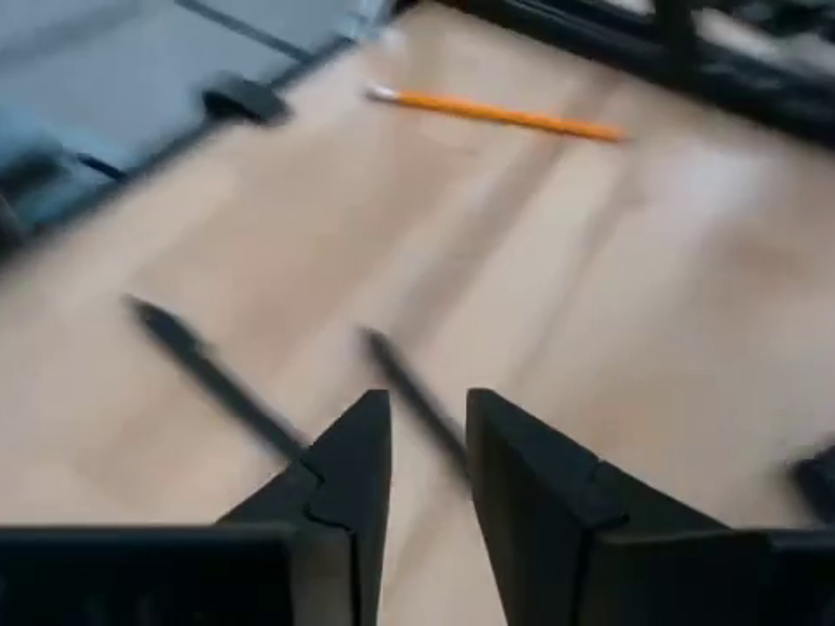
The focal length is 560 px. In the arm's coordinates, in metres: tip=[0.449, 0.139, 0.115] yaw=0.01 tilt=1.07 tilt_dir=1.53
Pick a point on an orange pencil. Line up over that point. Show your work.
Orange pencil: at (421, 101)
Spot straight below the gripper: (370, 584)
Gap right in the image ≈ 0.034 m
Gap up in the image ≈ 0.307 m
Image right, in the arm's axes = (cos(yaw), sin(yaw)) = (cos(0.01), sin(0.01)) = (1.000, 0.010)
Image up, in the arm's axes = (-sin(yaw), cos(yaw)) = (-0.010, 1.000)
Move = gap right × image right + gap up × image up = 0.034 × (1.000, 0.010) + 0.307 × (-0.010, 1.000) = (0.031, 0.307) m
Target = tip + move = (0.449, 0.139) + (0.031, 0.307) = (0.480, 0.446) m
Length of the move = √(0.031² + 0.307²) = 0.309 m
Lined up already (within 0.02 m)? 0.309 ≥ 0.02, so no
